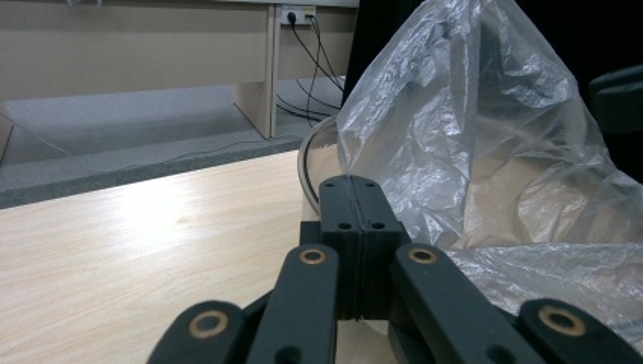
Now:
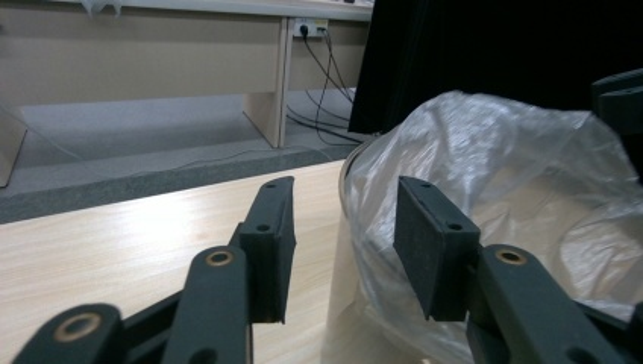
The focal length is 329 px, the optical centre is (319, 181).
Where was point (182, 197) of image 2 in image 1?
[163, 184]
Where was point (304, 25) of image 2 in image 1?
[291, 12]
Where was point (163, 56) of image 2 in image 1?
[148, 47]
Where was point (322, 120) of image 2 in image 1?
[313, 109]
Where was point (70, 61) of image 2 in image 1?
[53, 54]
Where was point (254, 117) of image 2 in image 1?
[244, 108]
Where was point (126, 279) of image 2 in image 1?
[105, 264]
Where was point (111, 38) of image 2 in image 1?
[94, 29]
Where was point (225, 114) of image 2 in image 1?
[215, 105]
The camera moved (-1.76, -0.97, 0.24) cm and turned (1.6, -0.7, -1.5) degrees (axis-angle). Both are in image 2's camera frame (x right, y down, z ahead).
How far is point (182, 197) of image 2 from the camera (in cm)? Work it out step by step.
Match in image 1: (163, 184)
Lens distortion: small
Without the rotation = (163, 184) rotated by (-1.6, 0.7, 1.5) degrees = (168, 189)
Shift in x = 168 - 182 = -14 px
Pixels from centre = 168 - 319 = -151 px
Depth = (focal length * move right - pixels from centre * move ahead) / shift = (329 * (-1.76) - (-151) * 0.24) / (-14) = (-579.04 - (-36.24)) / (-14) = -542.8 / (-14) = 38.8 cm
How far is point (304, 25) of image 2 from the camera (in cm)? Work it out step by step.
Match in image 1: (291, 12)
Lens distortion: small
Without the rotation = (291, 12) rotated by (-1.6, 0.7, 1.5) degrees = (300, 23)
Shift in x = 300 - 304 = -4 px, too small to triangulate
Estimated depth: about 145.9 cm
